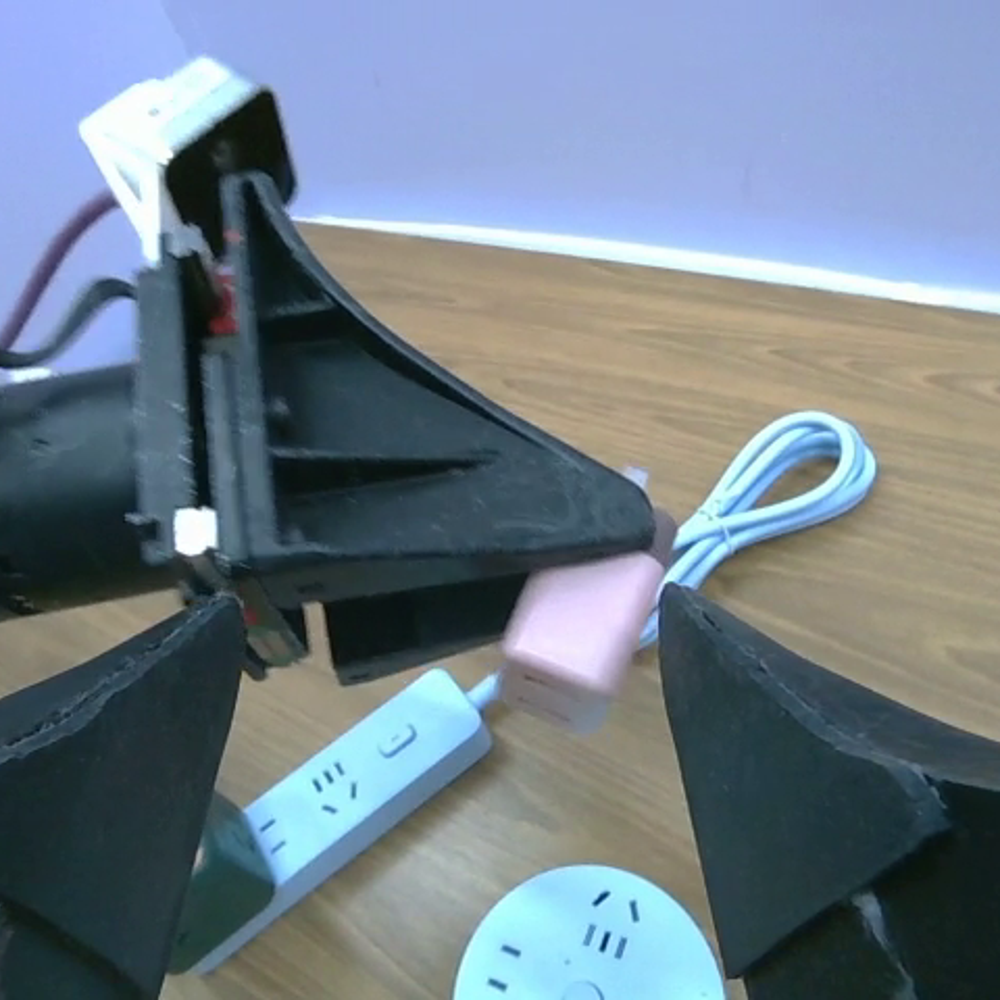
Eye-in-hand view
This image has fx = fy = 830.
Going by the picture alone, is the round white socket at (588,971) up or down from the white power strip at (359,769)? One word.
Down
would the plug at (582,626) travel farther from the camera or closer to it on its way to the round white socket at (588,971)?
Farther
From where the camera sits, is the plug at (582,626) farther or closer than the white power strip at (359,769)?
Closer
